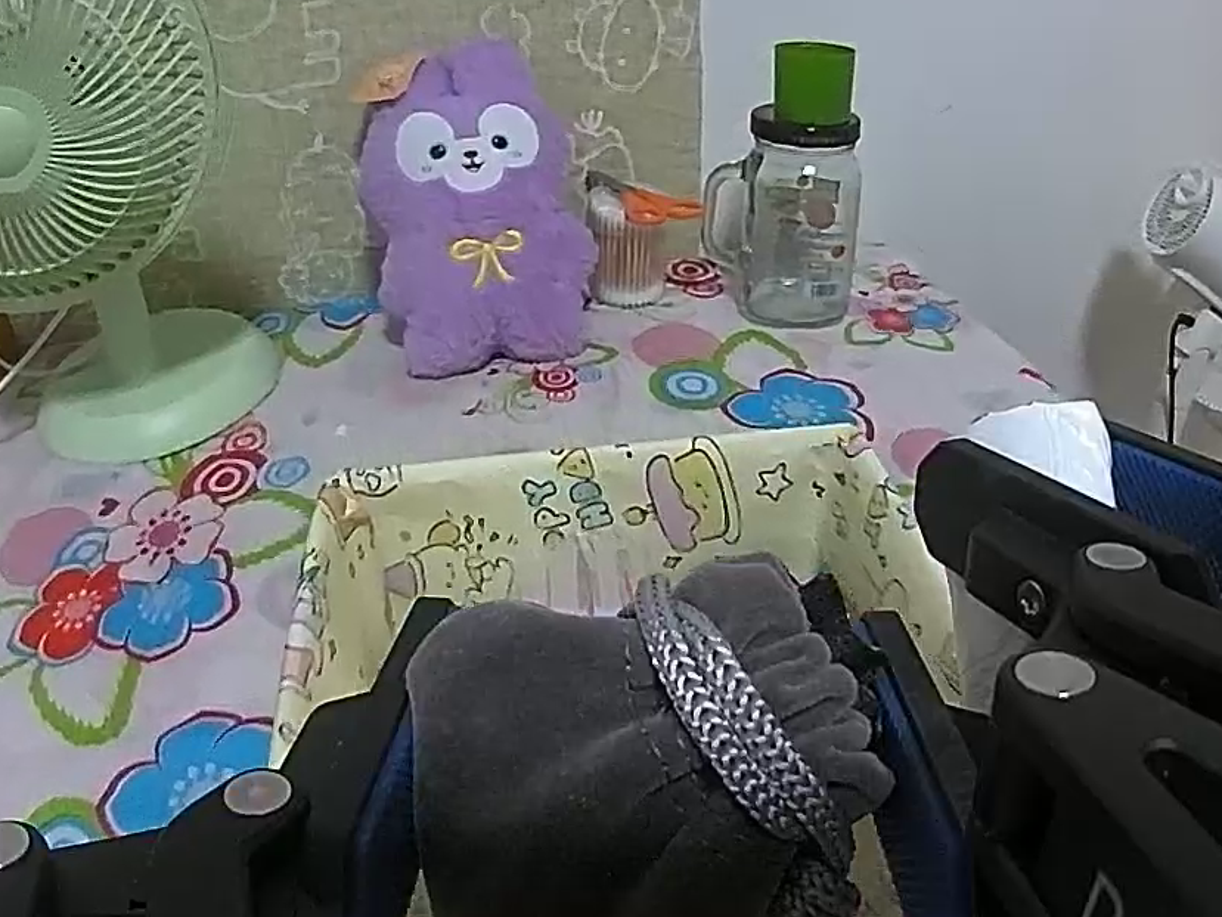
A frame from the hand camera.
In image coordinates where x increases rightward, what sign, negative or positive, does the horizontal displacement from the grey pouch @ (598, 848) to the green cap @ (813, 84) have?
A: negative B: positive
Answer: B: positive
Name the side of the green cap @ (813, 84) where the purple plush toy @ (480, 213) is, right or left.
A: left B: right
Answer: A: left
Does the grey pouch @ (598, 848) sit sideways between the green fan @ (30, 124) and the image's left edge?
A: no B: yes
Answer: A: no
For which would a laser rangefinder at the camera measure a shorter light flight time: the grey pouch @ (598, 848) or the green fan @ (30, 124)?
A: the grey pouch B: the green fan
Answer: A: the grey pouch
